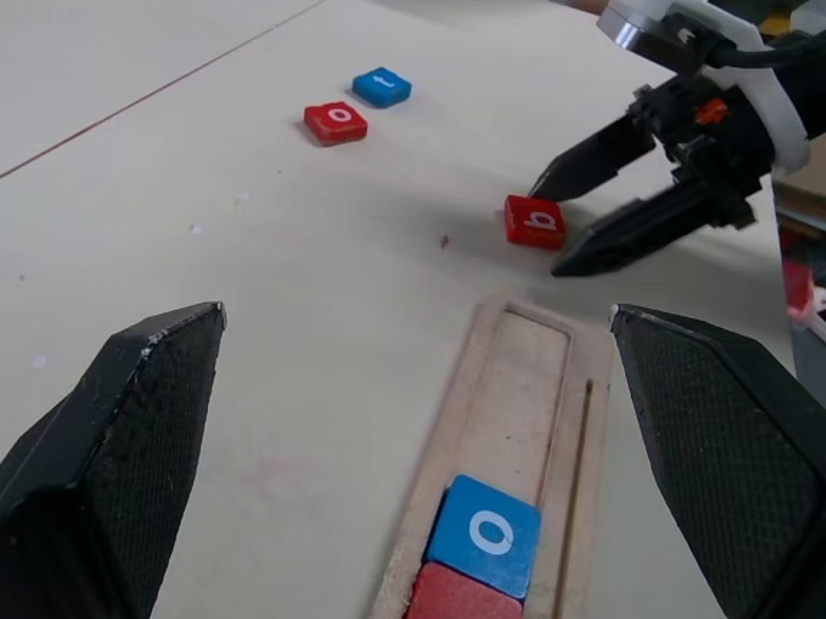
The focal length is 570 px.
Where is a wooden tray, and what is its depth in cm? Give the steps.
Location: (521, 423)
Opposite edges: (423, 456), (592, 514)
Apparent span = √((592 - 423)² + (514 - 456)²) = 179 px
Real span ≈ 6.0 cm
Depth = focal length × real span / apparent span = 570 × 6.0 / 179 = 19.1 cm
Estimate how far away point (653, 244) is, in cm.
25.9
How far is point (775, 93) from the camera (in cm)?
22.4
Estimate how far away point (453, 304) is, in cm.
25.1
